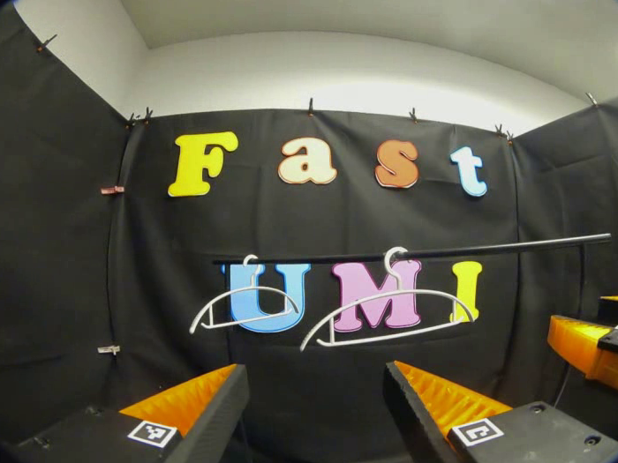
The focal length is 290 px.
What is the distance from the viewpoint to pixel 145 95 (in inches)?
64.94

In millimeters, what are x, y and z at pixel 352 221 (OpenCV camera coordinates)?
(172, -44, 1101)

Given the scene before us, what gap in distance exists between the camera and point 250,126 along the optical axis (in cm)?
117.2

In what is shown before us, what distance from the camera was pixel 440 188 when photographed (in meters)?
1.151

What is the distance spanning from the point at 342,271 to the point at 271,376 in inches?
20.65

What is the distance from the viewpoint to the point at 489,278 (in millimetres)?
1050

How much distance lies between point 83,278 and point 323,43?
7.712 ft

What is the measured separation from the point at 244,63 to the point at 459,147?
1632mm

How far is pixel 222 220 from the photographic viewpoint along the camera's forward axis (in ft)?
3.485

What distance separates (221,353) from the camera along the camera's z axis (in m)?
0.938

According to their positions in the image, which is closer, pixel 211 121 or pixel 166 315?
pixel 166 315

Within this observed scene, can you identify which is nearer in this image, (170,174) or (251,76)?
(170,174)

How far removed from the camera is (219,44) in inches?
69.37

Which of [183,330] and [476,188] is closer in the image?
[183,330]

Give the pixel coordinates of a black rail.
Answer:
[456,251]

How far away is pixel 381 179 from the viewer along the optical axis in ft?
3.782

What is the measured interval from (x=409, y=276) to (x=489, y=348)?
2.001 feet

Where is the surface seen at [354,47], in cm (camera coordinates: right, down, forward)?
(35.6, -168.8, 178.8)
